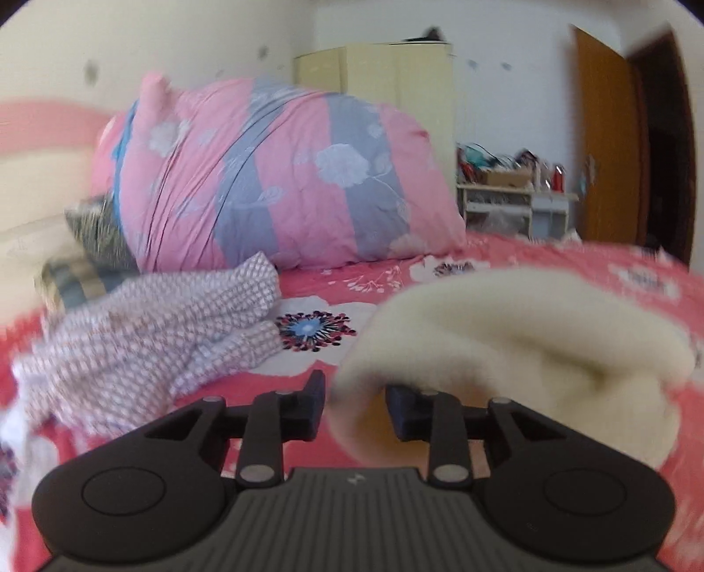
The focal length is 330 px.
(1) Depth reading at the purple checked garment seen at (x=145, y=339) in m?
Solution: approximately 0.30 metres
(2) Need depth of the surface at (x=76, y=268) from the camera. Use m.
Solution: approximately 0.54 metres
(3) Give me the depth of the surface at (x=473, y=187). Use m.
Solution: approximately 1.92 metres
